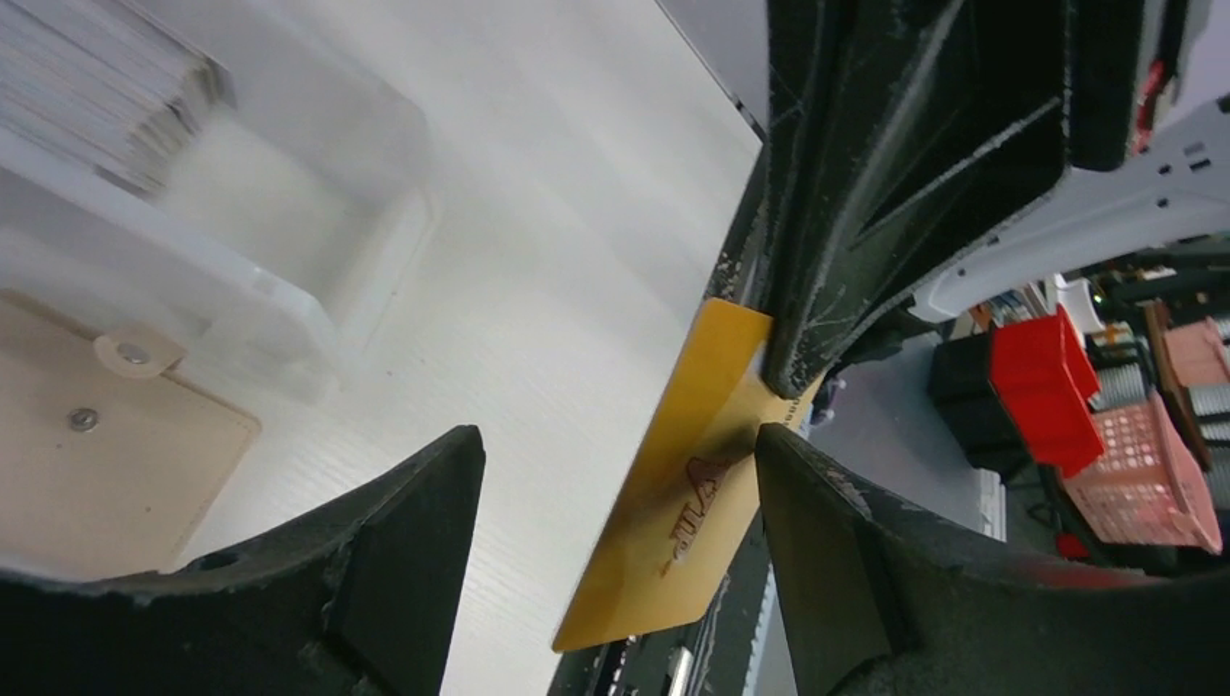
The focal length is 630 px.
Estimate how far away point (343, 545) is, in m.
0.076
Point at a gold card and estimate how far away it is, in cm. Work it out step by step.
Position in the image: (689, 496)
Opposite edges: (632, 634), (771, 318)
Span in the image = √((771 - 632)² + (634 - 318)²) = 345 px
Real span ≈ 8.2 cm
Distance = focal length × real span / span in the image = 630 × 8.2 / 345 = 15.0 cm
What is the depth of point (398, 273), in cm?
31.7
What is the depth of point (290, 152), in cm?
32.3
